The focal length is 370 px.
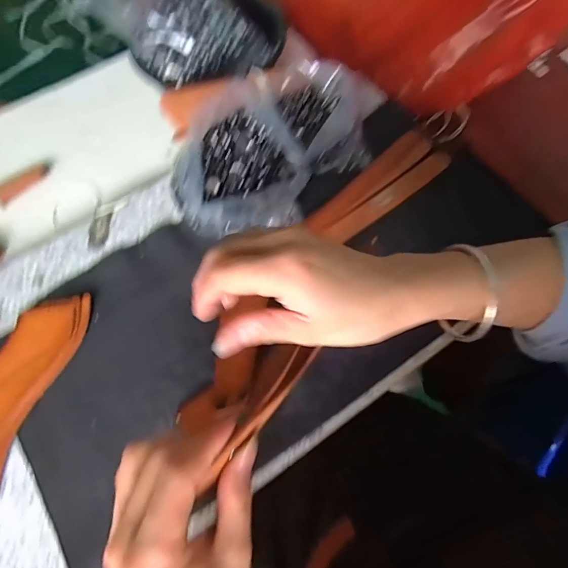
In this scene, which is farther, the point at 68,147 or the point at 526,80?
the point at 526,80

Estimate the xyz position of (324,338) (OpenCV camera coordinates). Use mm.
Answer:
(21, 29, 192)

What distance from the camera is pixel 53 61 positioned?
1593mm

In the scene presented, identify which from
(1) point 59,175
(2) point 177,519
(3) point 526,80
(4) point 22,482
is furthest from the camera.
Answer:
(3) point 526,80

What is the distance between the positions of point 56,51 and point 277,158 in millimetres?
1852

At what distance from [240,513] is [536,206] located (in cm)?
47.5

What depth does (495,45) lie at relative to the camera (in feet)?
1.33

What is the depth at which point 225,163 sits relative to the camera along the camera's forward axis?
0.34 metres

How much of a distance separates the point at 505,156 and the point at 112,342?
503mm

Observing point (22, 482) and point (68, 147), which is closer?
point (22, 482)

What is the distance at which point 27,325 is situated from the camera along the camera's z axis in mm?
322

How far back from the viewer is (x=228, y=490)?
185 millimetres

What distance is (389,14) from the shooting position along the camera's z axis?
19.06 inches

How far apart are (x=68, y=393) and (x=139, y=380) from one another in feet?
0.19

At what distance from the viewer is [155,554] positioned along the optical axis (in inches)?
5.92

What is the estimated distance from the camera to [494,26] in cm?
37.6

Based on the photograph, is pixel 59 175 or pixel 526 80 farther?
pixel 526 80

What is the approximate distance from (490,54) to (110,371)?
0.52 m

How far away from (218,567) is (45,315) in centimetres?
26.1

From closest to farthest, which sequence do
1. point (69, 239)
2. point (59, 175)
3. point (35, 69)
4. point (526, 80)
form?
point (69, 239), point (59, 175), point (526, 80), point (35, 69)

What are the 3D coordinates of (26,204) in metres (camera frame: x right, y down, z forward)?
(-0.284, -0.088, 0.404)

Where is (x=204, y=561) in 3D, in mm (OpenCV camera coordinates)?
(-36, 125, 166)

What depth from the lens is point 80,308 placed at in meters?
0.33
